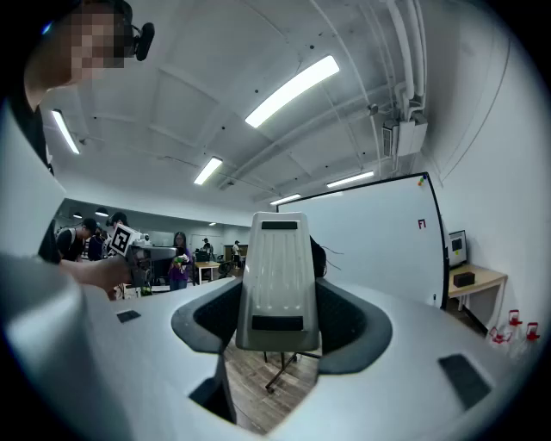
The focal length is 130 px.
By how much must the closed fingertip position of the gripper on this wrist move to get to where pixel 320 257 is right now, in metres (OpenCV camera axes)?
(0.046, -0.016, 0.006)

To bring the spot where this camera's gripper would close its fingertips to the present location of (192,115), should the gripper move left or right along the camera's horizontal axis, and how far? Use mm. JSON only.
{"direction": "left", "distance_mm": 1681}

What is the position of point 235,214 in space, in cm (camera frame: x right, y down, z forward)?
(-171.8, -8.3, 519.8)

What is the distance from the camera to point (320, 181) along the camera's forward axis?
12.999 feet

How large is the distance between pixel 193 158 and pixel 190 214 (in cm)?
183.7

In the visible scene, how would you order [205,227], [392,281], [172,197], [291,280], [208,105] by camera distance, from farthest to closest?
1. [205,227]
2. [172,197]
3. [208,105]
4. [392,281]
5. [291,280]

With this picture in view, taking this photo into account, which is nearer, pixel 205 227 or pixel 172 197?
pixel 172 197

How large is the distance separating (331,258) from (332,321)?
2.940 ft

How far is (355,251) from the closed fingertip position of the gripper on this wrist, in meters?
0.872

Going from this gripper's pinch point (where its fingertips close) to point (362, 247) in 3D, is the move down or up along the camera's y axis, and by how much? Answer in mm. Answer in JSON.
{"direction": "down", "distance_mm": 149}

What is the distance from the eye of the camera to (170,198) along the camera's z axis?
132.87 inches

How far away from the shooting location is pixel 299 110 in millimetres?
1971

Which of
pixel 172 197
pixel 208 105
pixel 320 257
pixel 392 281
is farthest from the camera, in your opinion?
pixel 172 197

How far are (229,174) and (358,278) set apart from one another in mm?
4321

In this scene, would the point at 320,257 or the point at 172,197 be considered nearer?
the point at 320,257

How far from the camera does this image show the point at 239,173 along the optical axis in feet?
12.743

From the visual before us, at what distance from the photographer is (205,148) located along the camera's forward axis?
2813 mm

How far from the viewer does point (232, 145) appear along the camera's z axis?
287.1 centimetres

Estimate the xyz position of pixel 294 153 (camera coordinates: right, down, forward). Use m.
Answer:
(0.428, -1.628, 3.154)

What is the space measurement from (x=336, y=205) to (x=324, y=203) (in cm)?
9.3

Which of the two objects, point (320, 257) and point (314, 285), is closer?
point (314, 285)

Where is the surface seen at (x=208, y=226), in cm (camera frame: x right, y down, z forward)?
(-297.4, 39.9, 526.5)

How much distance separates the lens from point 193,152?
9.468 feet

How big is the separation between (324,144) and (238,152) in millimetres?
2164

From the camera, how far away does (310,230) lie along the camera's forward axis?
98.7cm

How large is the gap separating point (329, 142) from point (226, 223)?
14.407ft

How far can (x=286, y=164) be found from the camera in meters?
3.631
